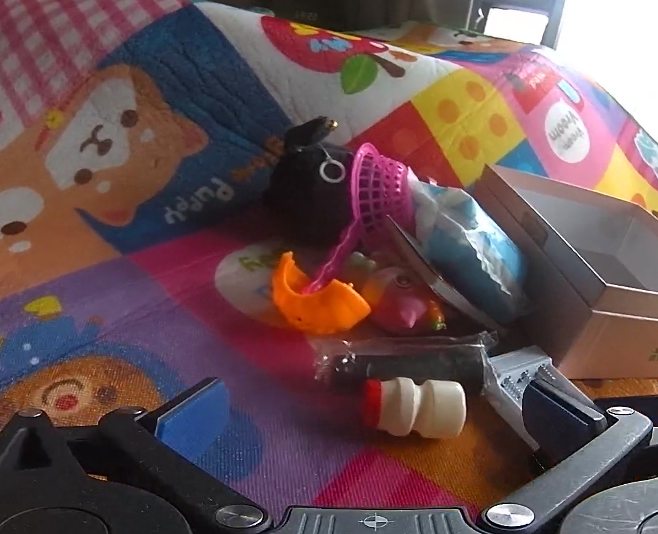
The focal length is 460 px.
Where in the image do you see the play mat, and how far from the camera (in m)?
(64, 296), 0.231 m

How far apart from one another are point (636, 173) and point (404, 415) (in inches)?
22.23

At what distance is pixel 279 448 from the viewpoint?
0.590 feet

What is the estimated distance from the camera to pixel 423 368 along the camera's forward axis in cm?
21.3

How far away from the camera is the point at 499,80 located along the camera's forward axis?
0.429 metres

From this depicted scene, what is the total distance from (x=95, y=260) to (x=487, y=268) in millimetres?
237

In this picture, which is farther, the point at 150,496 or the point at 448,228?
the point at 448,228

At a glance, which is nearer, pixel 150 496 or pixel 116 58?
pixel 150 496

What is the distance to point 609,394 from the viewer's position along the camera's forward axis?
0.245 meters

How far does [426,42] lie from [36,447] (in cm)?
70.4

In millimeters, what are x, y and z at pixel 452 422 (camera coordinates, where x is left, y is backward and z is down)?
(-53, -190, 69)

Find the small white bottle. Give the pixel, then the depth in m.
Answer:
(414, 407), 0.190 m

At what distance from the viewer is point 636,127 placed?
57.9cm

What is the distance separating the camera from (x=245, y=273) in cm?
28.5

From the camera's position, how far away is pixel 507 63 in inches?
18.22

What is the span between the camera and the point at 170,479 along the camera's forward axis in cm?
7.2

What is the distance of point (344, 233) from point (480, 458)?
171 millimetres

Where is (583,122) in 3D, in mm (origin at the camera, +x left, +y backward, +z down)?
(-312, -489, -183)

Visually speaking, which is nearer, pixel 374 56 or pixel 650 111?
pixel 374 56
